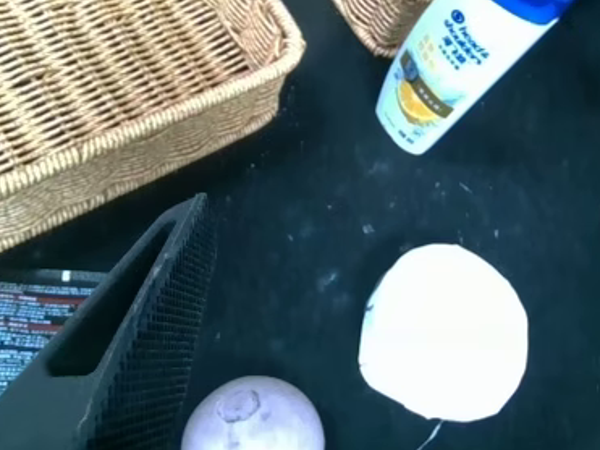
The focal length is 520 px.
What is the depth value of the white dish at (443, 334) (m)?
approximately 0.296 m
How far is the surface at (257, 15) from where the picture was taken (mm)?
approximately 319 mm
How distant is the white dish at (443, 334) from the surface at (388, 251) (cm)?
approximately 7.3 cm
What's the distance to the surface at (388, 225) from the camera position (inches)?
approximately 13.9 in
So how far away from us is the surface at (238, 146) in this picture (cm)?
approximately 34.6 cm
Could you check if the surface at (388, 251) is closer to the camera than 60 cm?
yes
